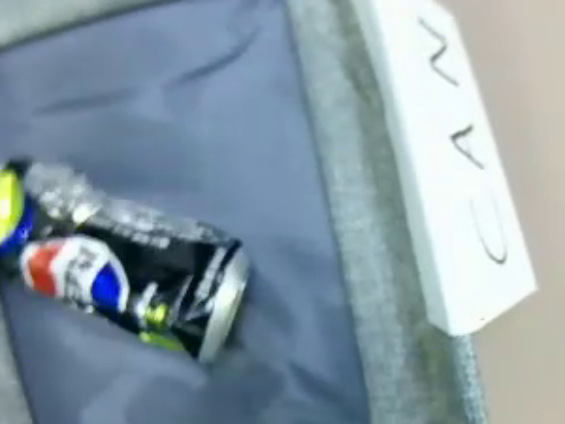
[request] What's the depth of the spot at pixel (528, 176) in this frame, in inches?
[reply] From the viewpoint of this photo, the spot at pixel (528, 176) is 12.4in away.
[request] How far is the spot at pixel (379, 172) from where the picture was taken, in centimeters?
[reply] The spot at pixel (379, 172) lies at roughly 28.4cm from the camera.
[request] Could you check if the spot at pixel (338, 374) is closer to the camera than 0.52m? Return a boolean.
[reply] true
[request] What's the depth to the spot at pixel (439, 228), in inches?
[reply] The depth of the spot at pixel (439, 228) is 8.2in.
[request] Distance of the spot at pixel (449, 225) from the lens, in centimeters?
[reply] Seen from the camera, the spot at pixel (449, 225) lies at a depth of 21.0cm.
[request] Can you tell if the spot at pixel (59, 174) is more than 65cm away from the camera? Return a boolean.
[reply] false
